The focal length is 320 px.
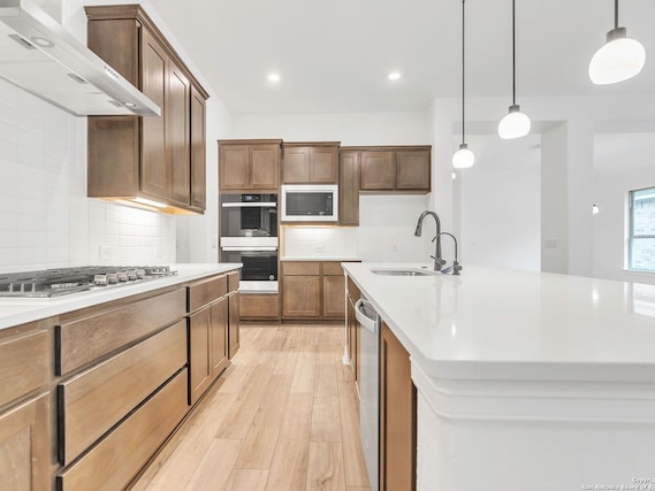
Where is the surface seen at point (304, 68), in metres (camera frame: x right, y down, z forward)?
(-0.26, -1.91, 3.41)

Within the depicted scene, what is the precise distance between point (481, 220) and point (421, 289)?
653 centimetres

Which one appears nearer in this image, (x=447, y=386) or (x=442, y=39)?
(x=447, y=386)

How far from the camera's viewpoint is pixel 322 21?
2708mm

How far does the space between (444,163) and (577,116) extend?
1781mm

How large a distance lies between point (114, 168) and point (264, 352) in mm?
2021

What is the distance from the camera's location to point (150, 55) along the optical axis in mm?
1848

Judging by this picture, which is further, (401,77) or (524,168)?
(524,168)

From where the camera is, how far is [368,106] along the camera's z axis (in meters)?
4.35

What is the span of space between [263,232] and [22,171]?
103 inches

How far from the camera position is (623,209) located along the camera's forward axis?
679 centimetres

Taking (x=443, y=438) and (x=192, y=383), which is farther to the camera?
(x=192, y=383)

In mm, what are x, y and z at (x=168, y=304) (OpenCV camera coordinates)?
(-782, 287, 1514)

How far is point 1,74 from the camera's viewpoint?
120 centimetres

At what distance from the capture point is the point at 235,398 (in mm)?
2092

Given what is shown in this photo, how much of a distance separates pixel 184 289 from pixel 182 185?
959 mm

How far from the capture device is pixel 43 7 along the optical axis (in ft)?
4.92

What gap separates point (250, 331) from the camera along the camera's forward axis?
146 inches

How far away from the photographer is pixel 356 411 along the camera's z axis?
198cm

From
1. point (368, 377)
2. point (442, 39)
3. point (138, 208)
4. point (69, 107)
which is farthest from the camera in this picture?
point (442, 39)

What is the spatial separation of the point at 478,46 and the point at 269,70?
2.11 m

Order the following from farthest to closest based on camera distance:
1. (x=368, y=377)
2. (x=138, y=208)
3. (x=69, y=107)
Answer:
(x=138, y=208) > (x=69, y=107) > (x=368, y=377)

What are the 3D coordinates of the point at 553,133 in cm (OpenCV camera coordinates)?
(304, -152, 446)
